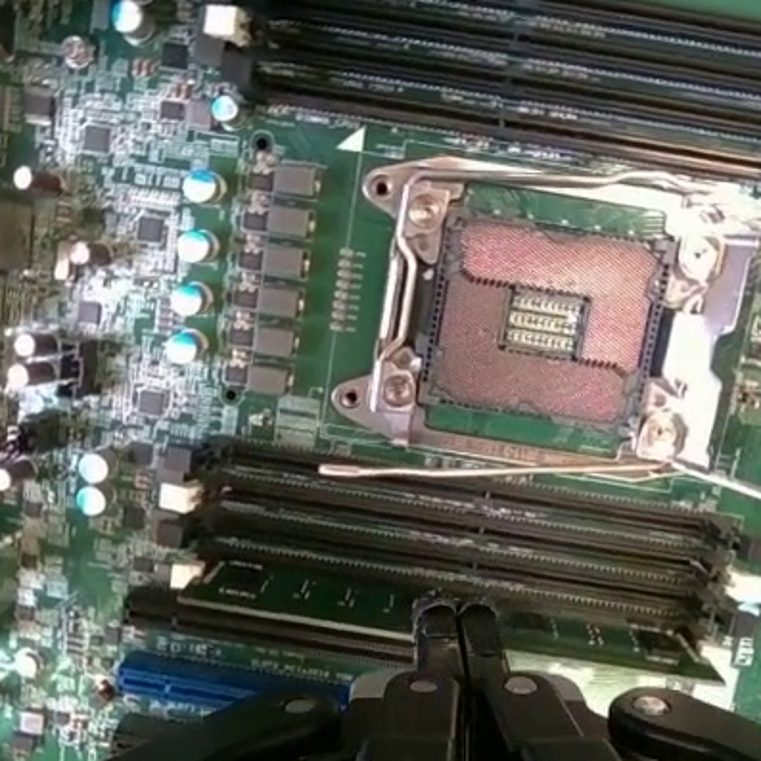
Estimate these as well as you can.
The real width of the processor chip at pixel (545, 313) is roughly 5.7 cm.
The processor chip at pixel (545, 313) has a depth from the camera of 19.7 cm.
